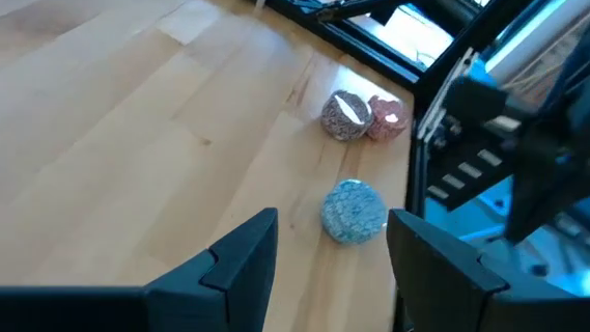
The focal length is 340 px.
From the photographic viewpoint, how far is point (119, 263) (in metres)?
0.251

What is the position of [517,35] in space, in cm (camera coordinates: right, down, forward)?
(197.7, -115.4, 290.5)

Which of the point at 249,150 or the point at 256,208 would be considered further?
the point at 249,150

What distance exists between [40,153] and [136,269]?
12.5cm

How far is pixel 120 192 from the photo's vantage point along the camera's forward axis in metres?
0.281

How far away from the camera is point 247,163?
1.154 feet

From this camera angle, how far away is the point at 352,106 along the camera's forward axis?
0.423m

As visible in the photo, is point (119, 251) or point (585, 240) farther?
point (585, 240)

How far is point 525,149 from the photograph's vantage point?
0.235 m

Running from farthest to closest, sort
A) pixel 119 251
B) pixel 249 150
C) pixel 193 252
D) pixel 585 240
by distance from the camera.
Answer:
pixel 585 240
pixel 249 150
pixel 193 252
pixel 119 251

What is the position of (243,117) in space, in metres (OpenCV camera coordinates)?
(-0.059, -0.055, 0.387)

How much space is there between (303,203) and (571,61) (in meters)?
0.249

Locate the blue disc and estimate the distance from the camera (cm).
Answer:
(353, 212), 32.2 cm

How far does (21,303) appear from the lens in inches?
1.39

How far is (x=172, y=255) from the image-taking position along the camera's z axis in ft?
0.884

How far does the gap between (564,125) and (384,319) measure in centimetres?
21.9

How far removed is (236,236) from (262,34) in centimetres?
46.8

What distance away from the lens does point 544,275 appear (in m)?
1.766
